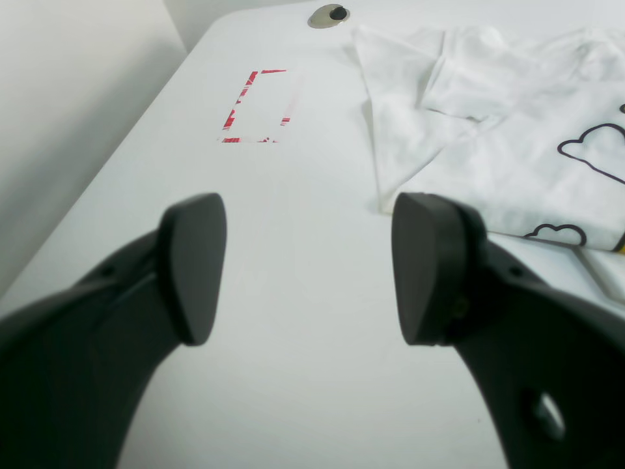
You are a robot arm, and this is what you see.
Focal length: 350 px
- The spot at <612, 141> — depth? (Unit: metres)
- The depth is 0.262 metres.
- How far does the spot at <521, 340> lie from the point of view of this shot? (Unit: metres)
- I'd say 0.070 metres.
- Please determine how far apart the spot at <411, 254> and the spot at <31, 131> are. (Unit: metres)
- Around 0.649 metres, point to point.
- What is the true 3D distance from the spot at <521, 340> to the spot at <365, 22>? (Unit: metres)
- It comes to 0.581 metres.
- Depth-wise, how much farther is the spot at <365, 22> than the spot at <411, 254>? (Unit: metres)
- 0.442 metres, approximately.
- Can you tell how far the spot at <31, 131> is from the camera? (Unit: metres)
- Somewhere near 0.535 metres.
